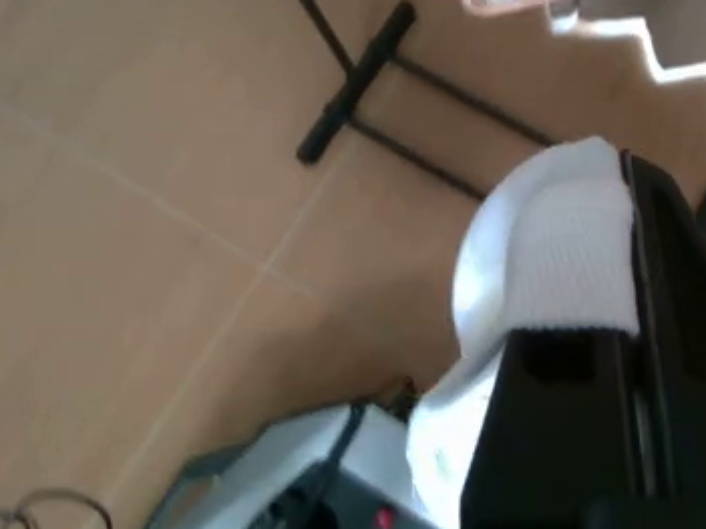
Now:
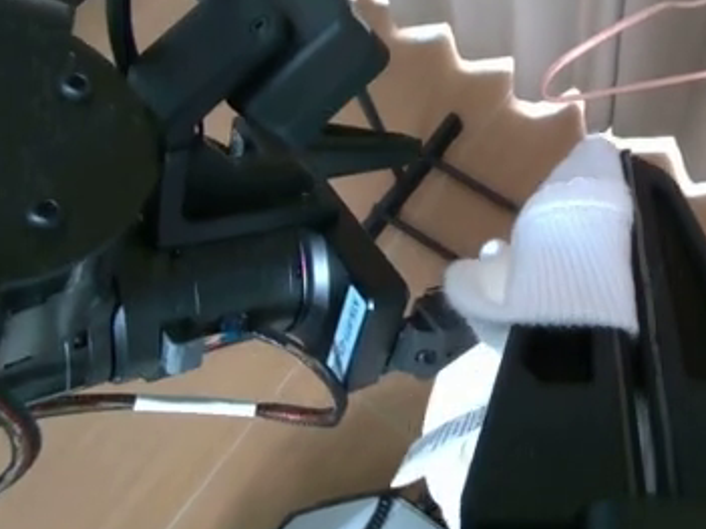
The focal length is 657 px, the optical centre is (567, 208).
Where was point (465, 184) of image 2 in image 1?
[423, 77]
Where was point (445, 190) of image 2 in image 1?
[402, 84]
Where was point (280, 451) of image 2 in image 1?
[253, 361]
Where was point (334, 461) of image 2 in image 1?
[307, 367]
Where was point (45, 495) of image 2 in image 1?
[16, 414]
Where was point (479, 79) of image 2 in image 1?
out of view
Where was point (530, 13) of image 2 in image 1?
out of view
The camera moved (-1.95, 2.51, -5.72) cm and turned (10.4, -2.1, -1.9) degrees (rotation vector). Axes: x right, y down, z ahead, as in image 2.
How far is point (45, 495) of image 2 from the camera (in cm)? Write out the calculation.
In image 1: (16, 414)
Lens distortion: too large to triangulate
Estimated depth: about 118.8 cm
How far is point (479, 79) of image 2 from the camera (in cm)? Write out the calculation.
In image 1: out of view, so can't triangulate
Estimated depth: about 156.6 cm
